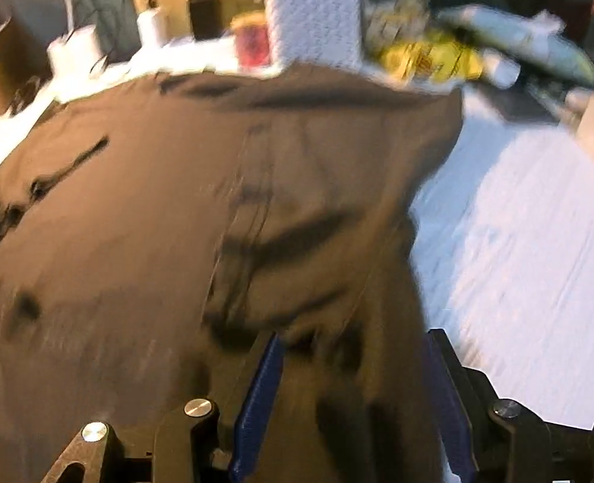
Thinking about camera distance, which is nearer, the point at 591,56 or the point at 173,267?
the point at 173,267

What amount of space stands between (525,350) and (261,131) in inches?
9.43

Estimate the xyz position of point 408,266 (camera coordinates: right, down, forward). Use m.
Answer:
(0.056, 0.012, 0.178)

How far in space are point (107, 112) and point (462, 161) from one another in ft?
1.18

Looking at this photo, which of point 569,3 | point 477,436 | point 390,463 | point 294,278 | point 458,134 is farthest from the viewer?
point 569,3

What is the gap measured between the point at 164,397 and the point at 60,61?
0.58m

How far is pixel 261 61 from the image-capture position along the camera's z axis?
39.6 centimetres

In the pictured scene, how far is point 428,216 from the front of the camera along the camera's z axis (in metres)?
0.21

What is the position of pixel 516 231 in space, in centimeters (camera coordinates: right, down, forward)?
(13.2, -0.6, 19.3)

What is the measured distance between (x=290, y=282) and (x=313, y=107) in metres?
0.17

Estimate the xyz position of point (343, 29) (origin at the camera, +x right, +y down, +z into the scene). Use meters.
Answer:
(0.041, -0.215, 0.326)

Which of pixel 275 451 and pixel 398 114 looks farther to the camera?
pixel 398 114

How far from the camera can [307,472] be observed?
0.399 feet

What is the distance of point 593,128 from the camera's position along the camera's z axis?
22.3cm

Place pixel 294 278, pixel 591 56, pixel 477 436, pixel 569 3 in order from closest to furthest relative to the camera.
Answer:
pixel 477 436 → pixel 294 278 → pixel 591 56 → pixel 569 3

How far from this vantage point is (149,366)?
16.4cm

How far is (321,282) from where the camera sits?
178 mm

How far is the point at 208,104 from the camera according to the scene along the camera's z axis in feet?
1.06

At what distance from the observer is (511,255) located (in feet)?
0.60

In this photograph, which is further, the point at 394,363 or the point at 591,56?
the point at 591,56

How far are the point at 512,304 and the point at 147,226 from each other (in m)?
0.23

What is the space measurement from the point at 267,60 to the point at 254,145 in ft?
0.61

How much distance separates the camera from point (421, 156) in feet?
0.74
